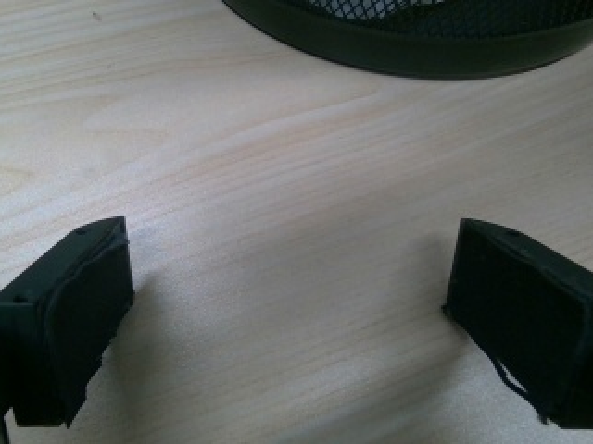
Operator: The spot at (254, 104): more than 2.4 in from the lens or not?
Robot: yes
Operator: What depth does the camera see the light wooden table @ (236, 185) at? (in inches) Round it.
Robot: 5 in
